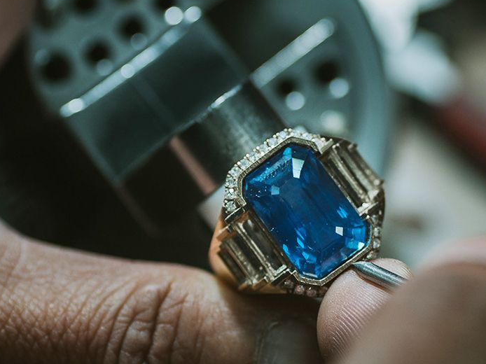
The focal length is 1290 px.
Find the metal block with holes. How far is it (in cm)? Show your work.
Position in the image: (199, 51)
Endpoints: (26, 51), (379, 54)
Apparent span = √((379 − 26)² + (54 − 51)²) = 353 px
Physical span ≈ 5.8 cm
Depth = focal length × physical span ÷ apparent span = 1290 × 5.8 ÷ 353 = 21.2 cm
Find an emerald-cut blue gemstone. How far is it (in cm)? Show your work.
Position in the image: (305, 211)
Endpoints: (267, 159), (342, 263)
Apparent span = √((342 − 267)² + (263 − 159)²) = 128 px
Physical span ≈ 1.7 cm
Depth = focal length × physical span ÷ apparent span = 1290 × 1.7 ÷ 128 = 17.1 cm
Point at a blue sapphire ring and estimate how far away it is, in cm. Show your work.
Position in the image: (297, 215)
Endpoints: (219, 275), (365, 161)
Apparent span = √((365 − 219)² + (275 − 161)²) = 185 px
Physical span ≈ 2.5 cm
Depth = focal length × physical span ÷ apparent span = 1290 × 2.5 ÷ 185 = 17.4 cm
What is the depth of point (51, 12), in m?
0.210
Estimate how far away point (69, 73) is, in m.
0.208
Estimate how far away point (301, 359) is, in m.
0.179
